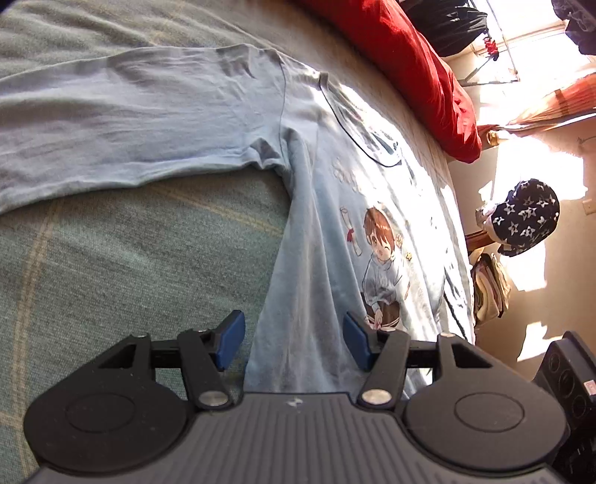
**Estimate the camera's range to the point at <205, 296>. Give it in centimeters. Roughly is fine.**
Around 14 cm.

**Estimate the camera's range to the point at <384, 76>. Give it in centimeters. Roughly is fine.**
Around 46 cm.

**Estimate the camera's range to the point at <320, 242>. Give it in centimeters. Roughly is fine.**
Around 20 cm.

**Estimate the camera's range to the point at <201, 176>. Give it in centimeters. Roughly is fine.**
Around 15 cm.

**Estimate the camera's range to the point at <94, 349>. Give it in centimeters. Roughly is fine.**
Around 10 cm.

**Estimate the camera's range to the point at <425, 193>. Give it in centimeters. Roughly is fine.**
Around 40 cm.

